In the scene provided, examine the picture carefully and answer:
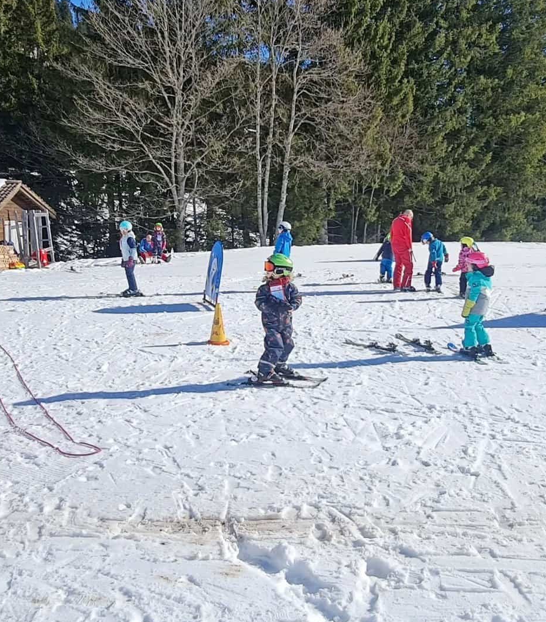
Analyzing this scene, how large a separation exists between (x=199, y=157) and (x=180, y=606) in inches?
1012

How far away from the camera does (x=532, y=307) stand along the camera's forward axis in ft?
36.2

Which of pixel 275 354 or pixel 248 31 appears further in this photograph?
pixel 248 31

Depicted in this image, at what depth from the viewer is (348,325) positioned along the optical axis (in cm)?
976

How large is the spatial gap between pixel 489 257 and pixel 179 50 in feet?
59.1

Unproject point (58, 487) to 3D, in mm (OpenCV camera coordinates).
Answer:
(-1759, 1447, 4268)

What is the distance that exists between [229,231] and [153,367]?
26.0 m

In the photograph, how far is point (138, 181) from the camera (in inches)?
1097

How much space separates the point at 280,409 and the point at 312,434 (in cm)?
71

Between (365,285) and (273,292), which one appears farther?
(365,285)

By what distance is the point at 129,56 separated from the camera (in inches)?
988

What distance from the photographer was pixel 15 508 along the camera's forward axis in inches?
156

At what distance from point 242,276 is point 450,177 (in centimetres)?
2040

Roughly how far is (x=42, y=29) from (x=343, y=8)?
17718 mm

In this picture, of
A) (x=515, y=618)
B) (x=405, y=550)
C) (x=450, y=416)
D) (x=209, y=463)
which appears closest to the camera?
(x=515, y=618)

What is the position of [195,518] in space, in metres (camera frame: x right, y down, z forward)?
(-0.57, 1.53, 3.81)

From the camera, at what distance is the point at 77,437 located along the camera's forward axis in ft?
17.1

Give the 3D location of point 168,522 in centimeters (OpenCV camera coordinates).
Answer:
(-76, 154, 377)

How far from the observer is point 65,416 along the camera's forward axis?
227 inches

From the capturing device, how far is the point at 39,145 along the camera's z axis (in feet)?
96.6

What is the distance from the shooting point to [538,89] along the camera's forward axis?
108 ft

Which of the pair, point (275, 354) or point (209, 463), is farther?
point (275, 354)

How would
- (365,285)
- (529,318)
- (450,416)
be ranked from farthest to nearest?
(365,285), (529,318), (450,416)
